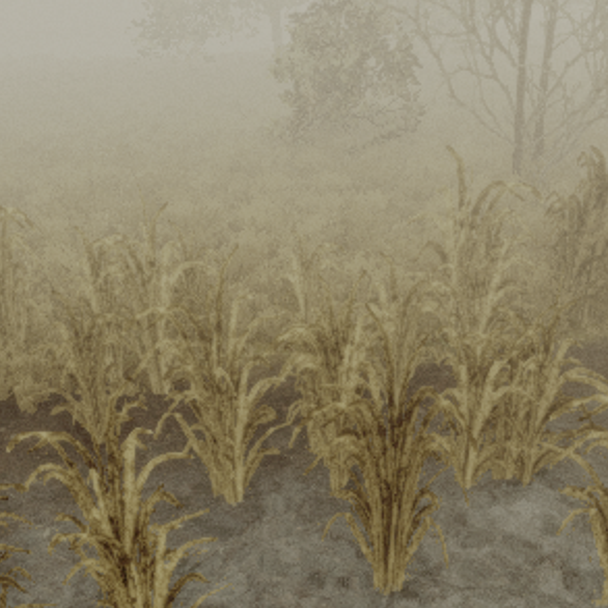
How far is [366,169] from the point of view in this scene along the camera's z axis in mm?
10719

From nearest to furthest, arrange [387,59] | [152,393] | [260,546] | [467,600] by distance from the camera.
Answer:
[467,600], [260,546], [152,393], [387,59]

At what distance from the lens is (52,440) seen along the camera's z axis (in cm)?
339

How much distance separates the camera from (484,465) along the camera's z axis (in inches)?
191

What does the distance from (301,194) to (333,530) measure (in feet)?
22.7

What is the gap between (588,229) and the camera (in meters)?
6.54

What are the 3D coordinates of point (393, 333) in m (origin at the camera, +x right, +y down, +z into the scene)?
(0.69, 0.22, 5.59)

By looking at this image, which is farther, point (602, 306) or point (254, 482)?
point (602, 306)

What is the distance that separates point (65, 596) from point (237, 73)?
74.2 feet

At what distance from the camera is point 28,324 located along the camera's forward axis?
6405 mm

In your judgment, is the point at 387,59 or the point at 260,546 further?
the point at 387,59

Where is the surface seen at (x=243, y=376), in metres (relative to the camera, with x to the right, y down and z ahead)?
(-0.43, 0.47, 4.43)

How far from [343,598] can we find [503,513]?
1.36 metres

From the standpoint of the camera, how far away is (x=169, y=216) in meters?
9.69

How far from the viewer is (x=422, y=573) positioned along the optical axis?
442cm

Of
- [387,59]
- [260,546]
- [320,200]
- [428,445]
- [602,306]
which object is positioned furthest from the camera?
[387,59]

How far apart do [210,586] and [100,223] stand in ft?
21.3

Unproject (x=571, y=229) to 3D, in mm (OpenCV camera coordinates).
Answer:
(2458, -728, 6517)

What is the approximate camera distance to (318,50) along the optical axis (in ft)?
42.2

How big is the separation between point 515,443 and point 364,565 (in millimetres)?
1302

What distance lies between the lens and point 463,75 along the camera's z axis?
70.3 feet

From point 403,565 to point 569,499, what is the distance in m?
1.56
